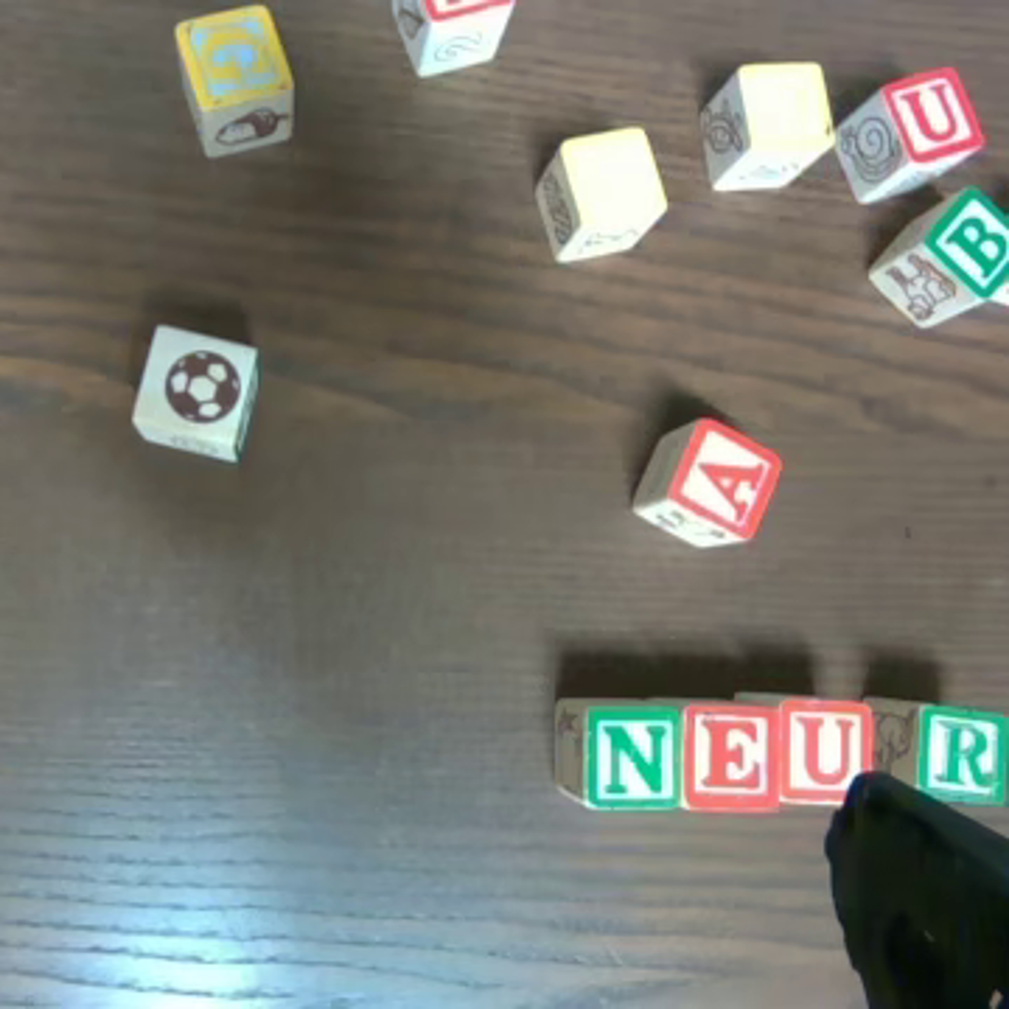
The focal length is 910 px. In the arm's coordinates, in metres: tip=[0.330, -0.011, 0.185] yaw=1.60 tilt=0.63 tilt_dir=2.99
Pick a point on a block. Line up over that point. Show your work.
Block: at (228, 43)
Going straight down, the gripper lands at: (295, 712)
Offset right in the image ≈ -0.028 m
Offset up in the image ≈ 0.202 m
Image right, in the arm's axes = (cos(yaw), sin(yaw)) = (cos(1.60), sin(1.60)) = (-0.029, 1.000)
Image up, in the arm's axes = (-sin(yaw), cos(yaw)) = (-1.000, -0.029)
Move = offset right × image right + offset up × image up = -0.028 × (-0.029, 1.000) + 0.202 × (-1.000, -0.029) = (-0.201, -0.034) m
Target = tip + move = (0.330, -0.011) + (-0.201, -0.034) = (0.129, -0.045) m
Distance to move = √((-0.201)² + (-0.034)²) = 0.204 m
Already lined up (within 0.02 m)? 0.204 ≥ 0.02, so no
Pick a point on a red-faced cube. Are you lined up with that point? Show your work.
Red-faced cube: at (727, 730)
Going straight down, the gripper lands at: (295, 712)
Offset right in the image ≈ 0.127 m
Offset up in the image ≈ -0.004 m
Image right, in the arm's axes = (cos(yaw), sin(yaw)) = (cos(1.60), sin(1.60)) = (-0.029, 1.000)
Image up, in the arm's axes = (-sin(yaw), cos(yaw)) = (-1.000, -0.029)
Move = offset right × image right + offset up × image up = 0.127 × (-0.029, 1.000) + (-0.004) × (-1.000, -0.029) = (0.000, 0.127) m
Target = tip + move = (0.330, -0.011) + (0.000, 0.127) = (0.330, 0.116) m
Distance to move = √(0.000² + 0.127²) = 0.127 m
Lined up (within 0.02 m)? 0.127 ≥ 0.02, so no
